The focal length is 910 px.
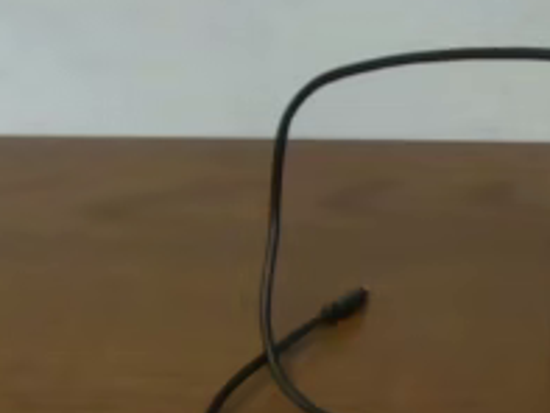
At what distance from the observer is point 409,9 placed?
57.3cm

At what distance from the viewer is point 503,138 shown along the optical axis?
605mm

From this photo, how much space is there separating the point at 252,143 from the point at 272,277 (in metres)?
0.169

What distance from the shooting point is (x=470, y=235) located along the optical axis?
0.492 m

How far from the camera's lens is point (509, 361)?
38.9cm

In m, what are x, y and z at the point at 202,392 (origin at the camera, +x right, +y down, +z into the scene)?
(-0.029, 0.079, 0.387)

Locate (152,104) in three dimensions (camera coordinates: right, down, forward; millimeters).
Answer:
(-77, -65, 616)

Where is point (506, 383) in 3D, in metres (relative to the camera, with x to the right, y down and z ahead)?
(0.100, 0.076, 0.377)

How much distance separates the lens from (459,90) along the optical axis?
1.947 feet

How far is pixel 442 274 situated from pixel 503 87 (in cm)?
18.6

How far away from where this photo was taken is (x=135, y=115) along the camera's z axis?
0.622m

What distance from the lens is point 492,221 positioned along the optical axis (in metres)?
0.503

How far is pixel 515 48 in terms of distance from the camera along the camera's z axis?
1.893ft

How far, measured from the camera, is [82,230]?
0.520m
